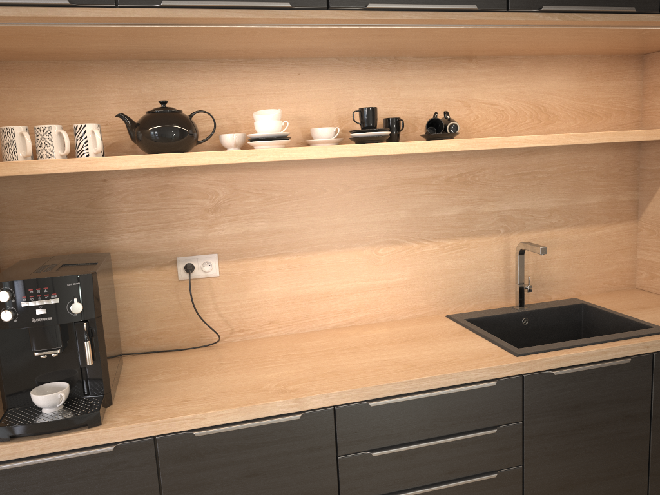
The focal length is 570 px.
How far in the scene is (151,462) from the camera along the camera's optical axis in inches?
60.5

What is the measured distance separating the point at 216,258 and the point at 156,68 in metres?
0.69

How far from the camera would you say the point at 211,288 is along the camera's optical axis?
6.90 feet

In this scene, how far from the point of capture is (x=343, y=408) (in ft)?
5.45

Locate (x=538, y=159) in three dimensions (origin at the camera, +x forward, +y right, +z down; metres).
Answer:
(2.38, 0.87, -0.37)

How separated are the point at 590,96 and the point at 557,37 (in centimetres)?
57

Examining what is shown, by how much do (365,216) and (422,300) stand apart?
0.43 meters

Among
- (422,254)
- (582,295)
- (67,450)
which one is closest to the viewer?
(67,450)

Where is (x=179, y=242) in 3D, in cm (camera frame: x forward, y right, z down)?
(205, -54, -2)

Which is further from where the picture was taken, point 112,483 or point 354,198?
point 354,198

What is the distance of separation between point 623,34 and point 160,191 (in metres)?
1.69

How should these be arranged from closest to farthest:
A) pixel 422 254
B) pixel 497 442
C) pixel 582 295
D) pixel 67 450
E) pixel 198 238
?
1. pixel 67 450
2. pixel 497 442
3. pixel 198 238
4. pixel 422 254
5. pixel 582 295

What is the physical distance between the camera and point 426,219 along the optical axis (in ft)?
7.52

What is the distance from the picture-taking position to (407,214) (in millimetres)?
2266

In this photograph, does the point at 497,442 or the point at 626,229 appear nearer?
the point at 497,442

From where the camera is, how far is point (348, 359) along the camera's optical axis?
1904mm

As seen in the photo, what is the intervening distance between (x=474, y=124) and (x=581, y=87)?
518mm

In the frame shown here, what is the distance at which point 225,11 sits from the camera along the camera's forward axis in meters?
1.43

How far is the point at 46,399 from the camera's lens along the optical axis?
1.50 meters

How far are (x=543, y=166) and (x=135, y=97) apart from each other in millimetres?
1630

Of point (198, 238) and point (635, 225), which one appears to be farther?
point (635, 225)

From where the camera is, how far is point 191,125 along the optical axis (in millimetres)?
1817

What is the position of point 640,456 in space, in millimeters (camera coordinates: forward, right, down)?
(1981, 1076, 723)
